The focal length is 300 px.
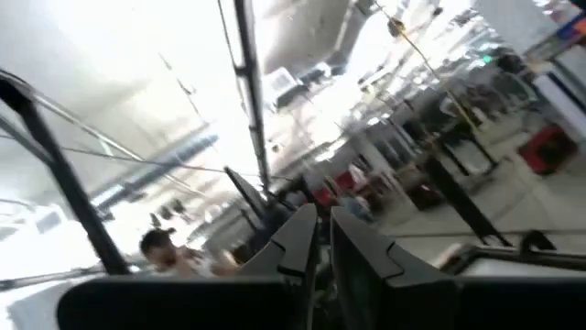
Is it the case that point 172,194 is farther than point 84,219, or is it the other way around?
point 172,194

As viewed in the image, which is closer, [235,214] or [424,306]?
[424,306]

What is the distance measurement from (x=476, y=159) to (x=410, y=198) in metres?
1.03

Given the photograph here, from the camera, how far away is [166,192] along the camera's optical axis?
391.5cm

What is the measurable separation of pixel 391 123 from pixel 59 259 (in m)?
4.29

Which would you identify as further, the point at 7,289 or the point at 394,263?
the point at 7,289

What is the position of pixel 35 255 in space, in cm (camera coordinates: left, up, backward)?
(243.6, -83.6, -272.8)

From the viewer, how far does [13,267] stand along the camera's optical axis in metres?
2.64

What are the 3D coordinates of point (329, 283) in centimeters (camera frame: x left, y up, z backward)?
(-8.3, -29.2, -72.8)

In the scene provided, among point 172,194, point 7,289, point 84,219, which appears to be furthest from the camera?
point 172,194

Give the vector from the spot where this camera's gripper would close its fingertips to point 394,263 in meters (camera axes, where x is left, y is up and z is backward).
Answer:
(-0.011, -0.003, 0.045)

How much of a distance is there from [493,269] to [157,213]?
396.2 cm

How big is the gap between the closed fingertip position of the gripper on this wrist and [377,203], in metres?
4.60

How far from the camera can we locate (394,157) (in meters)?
4.39

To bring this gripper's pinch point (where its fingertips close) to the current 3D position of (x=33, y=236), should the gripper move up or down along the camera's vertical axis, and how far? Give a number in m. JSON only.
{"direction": "down", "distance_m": 0.651}

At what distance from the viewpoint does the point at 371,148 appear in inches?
174.34

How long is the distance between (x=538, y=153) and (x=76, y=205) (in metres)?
3.79

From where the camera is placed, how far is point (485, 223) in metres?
2.29

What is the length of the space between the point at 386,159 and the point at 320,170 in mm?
999

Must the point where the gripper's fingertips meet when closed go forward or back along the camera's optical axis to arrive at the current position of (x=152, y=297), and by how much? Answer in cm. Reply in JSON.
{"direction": "back", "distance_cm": 7.6}

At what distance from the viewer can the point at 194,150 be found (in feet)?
10.52

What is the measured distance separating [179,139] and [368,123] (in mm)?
2665

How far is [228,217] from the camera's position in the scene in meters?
4.00

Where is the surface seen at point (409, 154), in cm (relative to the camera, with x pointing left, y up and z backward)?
(-168.7, 16.8, -434.3)

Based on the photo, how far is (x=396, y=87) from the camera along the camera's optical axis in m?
4.25

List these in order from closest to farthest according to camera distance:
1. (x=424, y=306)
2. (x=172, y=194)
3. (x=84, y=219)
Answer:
1. (x=424, y=306)
2. (x=84, y=219)
3. (x=172, y=194)

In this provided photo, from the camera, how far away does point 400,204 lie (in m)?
4.44
